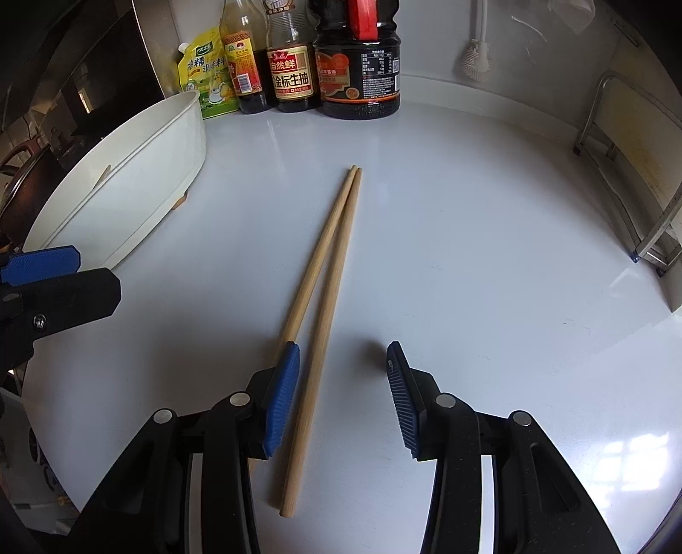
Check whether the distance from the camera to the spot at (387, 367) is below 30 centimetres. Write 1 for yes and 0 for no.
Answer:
1
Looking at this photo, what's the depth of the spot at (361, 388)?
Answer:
12.0 centimetres
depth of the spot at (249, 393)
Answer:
7.8 centimetres
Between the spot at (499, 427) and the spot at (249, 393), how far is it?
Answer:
8.4 centimetres
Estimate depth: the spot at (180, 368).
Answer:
12.9 centimetres
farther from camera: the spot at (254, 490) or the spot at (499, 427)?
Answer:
The spot at (254, 490)
